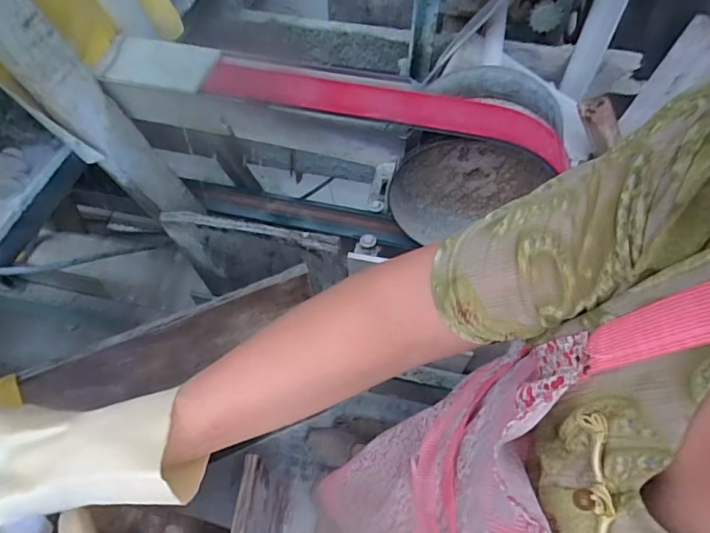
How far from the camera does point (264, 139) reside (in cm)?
70.9

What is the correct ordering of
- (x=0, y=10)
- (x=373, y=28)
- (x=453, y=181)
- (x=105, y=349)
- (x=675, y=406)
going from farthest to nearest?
(x=373, y=28), (x=453, y=181), (x=105, y=349), (x=0, y=10), (x=675, y=406)

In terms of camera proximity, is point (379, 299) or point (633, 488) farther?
point (379, 299)

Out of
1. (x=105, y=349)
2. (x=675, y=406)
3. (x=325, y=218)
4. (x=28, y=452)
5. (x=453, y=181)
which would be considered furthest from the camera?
(x=325, y=218)

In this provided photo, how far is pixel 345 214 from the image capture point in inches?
36.47

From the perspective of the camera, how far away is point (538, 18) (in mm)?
1071

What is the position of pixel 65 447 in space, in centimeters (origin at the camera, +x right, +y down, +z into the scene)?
(-16.5, 10.3, 27.5)

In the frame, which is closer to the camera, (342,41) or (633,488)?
(633,488)

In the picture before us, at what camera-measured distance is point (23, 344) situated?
1.275m

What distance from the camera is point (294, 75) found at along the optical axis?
27.66 inches

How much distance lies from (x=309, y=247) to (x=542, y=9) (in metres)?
0.778

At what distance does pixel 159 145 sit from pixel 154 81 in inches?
17.07

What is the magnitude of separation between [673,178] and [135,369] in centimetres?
71.4

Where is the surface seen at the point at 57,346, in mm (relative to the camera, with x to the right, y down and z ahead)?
(-812, 218, 1320)

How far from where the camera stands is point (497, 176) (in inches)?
31.64

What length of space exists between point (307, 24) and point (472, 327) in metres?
1.185

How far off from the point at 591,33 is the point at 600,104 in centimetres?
25.7

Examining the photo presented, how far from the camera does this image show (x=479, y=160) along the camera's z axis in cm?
78.3

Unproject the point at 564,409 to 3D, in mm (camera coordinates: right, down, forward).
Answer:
(110, 75, 253)

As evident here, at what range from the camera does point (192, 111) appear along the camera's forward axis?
70.2 centimetres

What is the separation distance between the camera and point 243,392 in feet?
0.980

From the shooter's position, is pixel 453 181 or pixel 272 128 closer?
pixel 272 128

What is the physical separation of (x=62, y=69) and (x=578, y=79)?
1060mm
